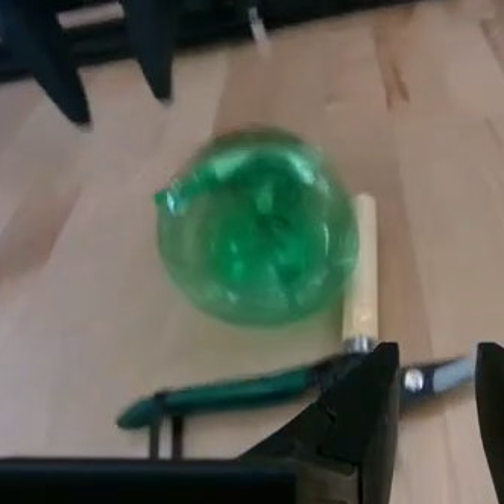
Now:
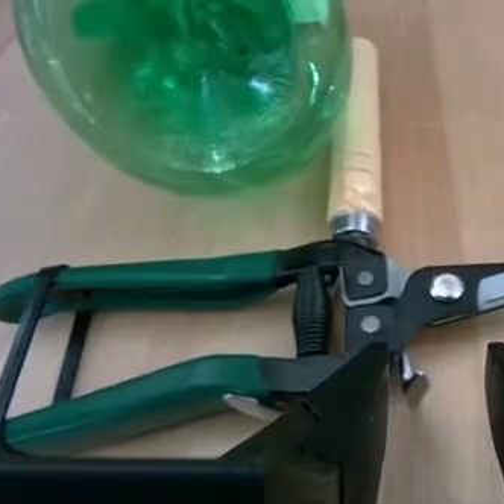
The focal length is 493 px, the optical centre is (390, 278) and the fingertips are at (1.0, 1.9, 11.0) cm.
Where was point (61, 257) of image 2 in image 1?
[161, 382]
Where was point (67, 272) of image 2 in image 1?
[171, 395]
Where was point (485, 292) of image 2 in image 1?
[437, 380]
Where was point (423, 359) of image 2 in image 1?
[408, 431]
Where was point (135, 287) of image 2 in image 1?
[218, 402]
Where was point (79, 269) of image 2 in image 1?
[179, 392]
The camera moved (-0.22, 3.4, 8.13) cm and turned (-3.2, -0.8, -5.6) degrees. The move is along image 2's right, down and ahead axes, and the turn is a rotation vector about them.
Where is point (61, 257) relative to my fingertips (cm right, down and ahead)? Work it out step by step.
Same point in image 1: (161, 382)
Lens distortion: small
Corrected for the turn = (161, 382) rotated by (3.2, 0.8, 5.6) degrees = (164, 331)
Shift in x = 164 − 61 = 103 px
Pixels from centre = 164 − 390 = -226 px
Depth = (focal length × move right − pixels from centre × move ahead) ÷ shift = (493 × (-0.22) − (-226) × 8.13) ÷ 103 = (-108.46 − (-1837.38)) ÷ 103 = 1728.92 ÷ 103 = 16.8 cm
Right of the camera = (x − centre x) × depth ÷ focal length = (61 − 390) × 16.8 ÷ 493 = -11.2 cm
Down from the camera = (y − centre y) × depth ÷ focal length = (257 − 278) × 16.8 ÷ 493 = -0.7 cm
From the fingertips = (right, down, depth) − fingertips = (-11.2, -0.7, 16.8) − (1.0, 1.9, 11.0) = (-12.2, -2.6, 5.8) cm
If I closed now, would that point be between the fingertips? no
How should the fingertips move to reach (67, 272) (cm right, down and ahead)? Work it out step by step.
Same point in image 1: (171, 395)
Lens distortion: small
Corrected for the turn = (171, 395) rotated by (3.2, 0.8, 5.6) degrees = (173, 345)
Shift in x = 173 − 67 = 106 px
Pixels from centre = 173 − 390 = -217 px
Depth = (focal length × move right − pixels from centre × move ahead) ÷ shift = (493 × (-0.22) − (-217) × 8.13) ÷ 106 = (-108.46 − (-1764.21)) ÷ 106 = 1655.75 ÷ 106 = 15.6 cm
Right of the camera = (x − centre x) × depth ÷ focal length = (67 − 390) × 15.6 ÷ 493 = -10.2 cm
Down from the camera = (y − centre y) × depth ÷ focal length = (272 − 278) × 15.6 ÷ 493 = -0.2 cm
From the fingertips = (right, down, depth) − fingertips = (-10.2, -0.2, 15.6) − (1.0, 1.9, 11.0) = (-11.2, -2.1, 4.6) cm
If I closed now, would that point be between the fingertips? no
